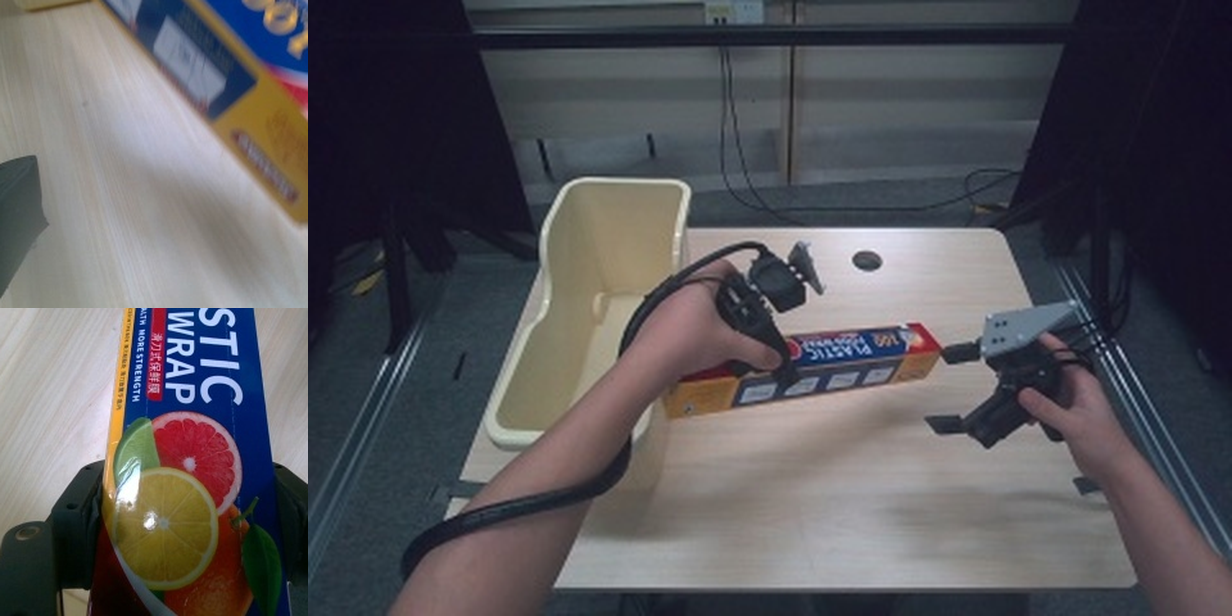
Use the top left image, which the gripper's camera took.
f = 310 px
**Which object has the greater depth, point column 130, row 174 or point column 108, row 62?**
Point column 108, row 62.

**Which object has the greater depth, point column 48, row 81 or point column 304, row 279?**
Point column 48, row 81.

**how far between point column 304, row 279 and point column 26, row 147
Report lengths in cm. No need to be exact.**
23 centimeters.

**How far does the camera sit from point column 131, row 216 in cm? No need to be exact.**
23 centimeters.

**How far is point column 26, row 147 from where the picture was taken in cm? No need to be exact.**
26 centimeters.

